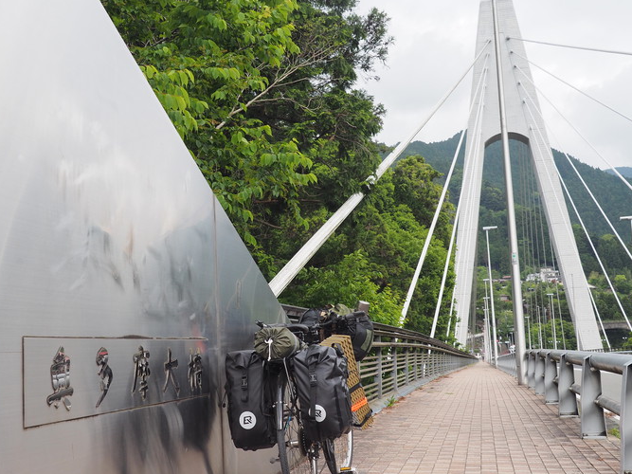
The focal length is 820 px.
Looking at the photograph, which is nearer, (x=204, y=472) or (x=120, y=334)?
(x=120, y=334)

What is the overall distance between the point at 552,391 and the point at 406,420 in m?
2.47

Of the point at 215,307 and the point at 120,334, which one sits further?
the point at 215,307

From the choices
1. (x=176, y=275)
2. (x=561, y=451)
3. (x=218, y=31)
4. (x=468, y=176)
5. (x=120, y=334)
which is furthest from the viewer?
(x=468, y=176)

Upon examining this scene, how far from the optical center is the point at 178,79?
6402 millimetres

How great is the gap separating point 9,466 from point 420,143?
2782 inches

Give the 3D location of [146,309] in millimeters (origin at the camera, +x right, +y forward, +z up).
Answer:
(-682, 3284, -291)

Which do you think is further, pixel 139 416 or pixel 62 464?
pixel 139 416

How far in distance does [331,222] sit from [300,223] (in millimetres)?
449

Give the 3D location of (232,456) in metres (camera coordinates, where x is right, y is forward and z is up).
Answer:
(-0.44, 4.31, -1.16)

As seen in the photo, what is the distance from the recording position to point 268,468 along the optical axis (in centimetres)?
510

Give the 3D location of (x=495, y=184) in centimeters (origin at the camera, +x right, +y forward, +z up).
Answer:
(1649, 7630, 484)

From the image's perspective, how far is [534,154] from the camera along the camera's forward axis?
32.5 meters

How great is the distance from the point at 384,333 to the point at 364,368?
1206 mm

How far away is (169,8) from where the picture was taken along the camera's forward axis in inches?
356

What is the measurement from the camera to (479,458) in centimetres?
622

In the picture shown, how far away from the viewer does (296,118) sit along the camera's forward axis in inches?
566

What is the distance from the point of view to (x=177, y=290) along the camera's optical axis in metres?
3.67

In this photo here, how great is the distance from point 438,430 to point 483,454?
175cm

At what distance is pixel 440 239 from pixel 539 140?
16.1 meters

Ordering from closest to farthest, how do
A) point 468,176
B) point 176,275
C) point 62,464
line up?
point 62,464, point 176,275, point 468,176

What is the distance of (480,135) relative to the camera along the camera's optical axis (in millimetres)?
35821

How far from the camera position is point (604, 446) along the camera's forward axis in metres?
6.54
